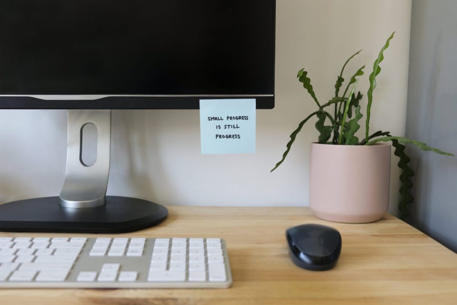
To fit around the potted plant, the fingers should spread 25.3 cm.
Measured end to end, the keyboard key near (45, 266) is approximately 5.6 cm.
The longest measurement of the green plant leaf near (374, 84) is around 15.4 cm.
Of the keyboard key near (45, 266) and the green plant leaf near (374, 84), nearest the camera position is the keyboard key.
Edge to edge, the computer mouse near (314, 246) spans 6.1 cm.
